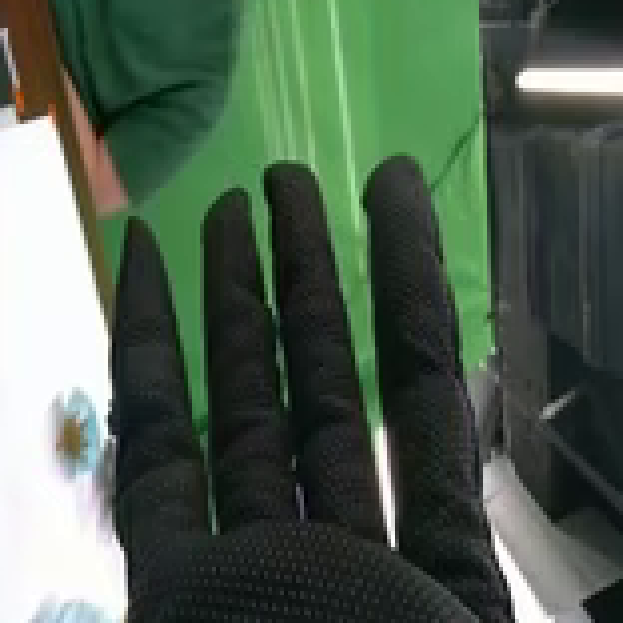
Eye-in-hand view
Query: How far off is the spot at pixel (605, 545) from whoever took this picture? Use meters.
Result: 2.887 m.
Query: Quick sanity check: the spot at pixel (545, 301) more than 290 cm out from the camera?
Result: No.
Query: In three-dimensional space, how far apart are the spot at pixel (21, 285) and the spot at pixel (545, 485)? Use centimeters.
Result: 341.7 cm.
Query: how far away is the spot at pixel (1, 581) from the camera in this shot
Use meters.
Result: 0.218 m.
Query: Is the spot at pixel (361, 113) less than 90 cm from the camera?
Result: No.
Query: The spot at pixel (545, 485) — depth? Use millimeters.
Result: 3121 mm.
